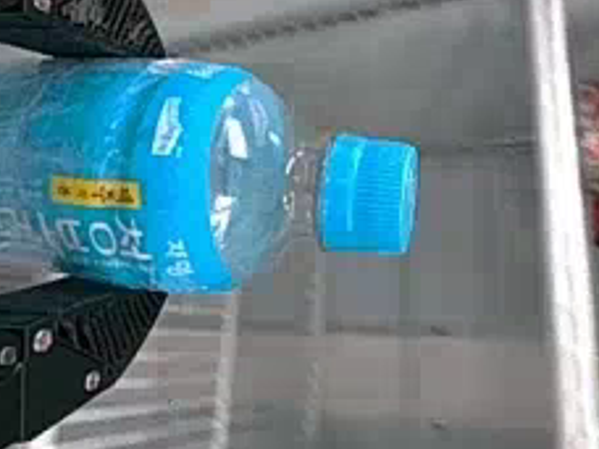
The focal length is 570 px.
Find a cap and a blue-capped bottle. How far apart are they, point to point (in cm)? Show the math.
Cap: pixel (371, 164), depth ≈ 15.4 cm
Blue-capped bottle: pixel (127, 174), depth ≈ 13.8 cm
Difference across the image ≈ 6.0 cm
Depth difference = 15.4 − 13.8 = 1.6 cm
Distance = √(difference across the image² + depth difference²) = √(6.0² + 1.6²) = 6.2 cm
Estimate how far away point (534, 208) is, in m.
0.580
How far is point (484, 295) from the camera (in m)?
0.578
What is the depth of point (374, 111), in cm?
51.6
